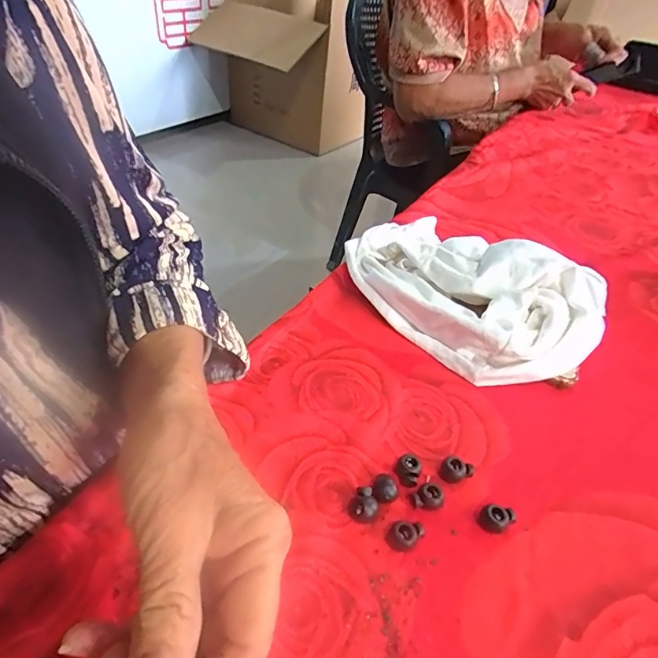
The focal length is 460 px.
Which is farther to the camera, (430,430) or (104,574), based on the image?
(430,430)

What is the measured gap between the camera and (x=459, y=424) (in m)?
0.325

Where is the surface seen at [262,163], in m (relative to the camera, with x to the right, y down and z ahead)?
(-0.275, -0.686, 1.924)

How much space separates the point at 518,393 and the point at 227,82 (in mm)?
1990

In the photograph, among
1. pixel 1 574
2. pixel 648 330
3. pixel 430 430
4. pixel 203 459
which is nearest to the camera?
pixel 203 459

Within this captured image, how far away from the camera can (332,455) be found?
294mm

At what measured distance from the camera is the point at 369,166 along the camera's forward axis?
110.6 cm

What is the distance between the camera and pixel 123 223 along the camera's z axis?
27.7 centimetres

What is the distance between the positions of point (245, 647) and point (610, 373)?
0.333m

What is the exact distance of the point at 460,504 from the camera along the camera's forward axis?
281mm

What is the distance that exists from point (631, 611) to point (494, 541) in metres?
0.071

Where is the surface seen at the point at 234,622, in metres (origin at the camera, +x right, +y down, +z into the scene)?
(-0.033, 0.104, 0.165)

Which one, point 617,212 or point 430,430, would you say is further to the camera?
point 617,212

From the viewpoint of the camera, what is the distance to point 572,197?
63.1 centimetres

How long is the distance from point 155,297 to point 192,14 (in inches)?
71.98

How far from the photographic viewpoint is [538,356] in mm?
339

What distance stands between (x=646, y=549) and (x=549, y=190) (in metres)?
0.513

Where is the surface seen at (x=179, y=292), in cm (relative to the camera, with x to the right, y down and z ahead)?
(-8.9, -2.2, 27.6)

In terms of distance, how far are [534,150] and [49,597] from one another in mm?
823

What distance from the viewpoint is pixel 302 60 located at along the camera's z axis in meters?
1.761

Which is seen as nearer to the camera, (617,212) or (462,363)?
(462,363)

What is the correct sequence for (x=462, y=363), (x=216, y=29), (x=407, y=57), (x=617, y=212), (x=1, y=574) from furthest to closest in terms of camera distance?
(x=216, y=29) → (x=407, y=57) → (x=617, y=212) → (x=462, y=363) → (x=1, y=574)

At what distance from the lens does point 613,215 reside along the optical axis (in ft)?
1.961
